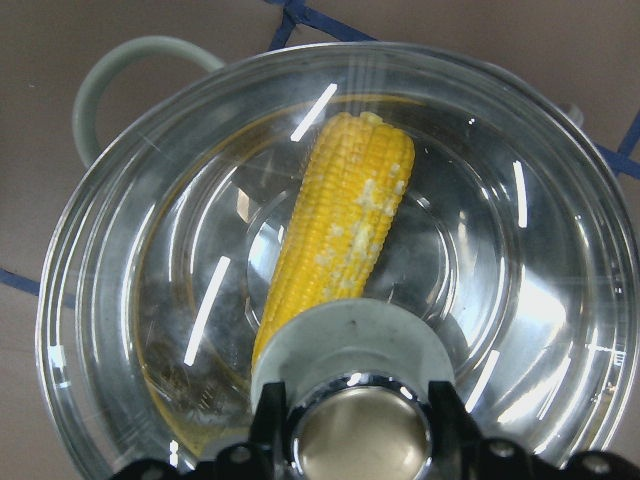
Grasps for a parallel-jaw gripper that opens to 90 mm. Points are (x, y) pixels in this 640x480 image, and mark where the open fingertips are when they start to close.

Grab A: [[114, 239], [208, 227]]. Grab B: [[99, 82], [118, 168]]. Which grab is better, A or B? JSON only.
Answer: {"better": "B", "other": "misses"}

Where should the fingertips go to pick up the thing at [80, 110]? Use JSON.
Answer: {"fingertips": [[89, 162], [132, 96]]}

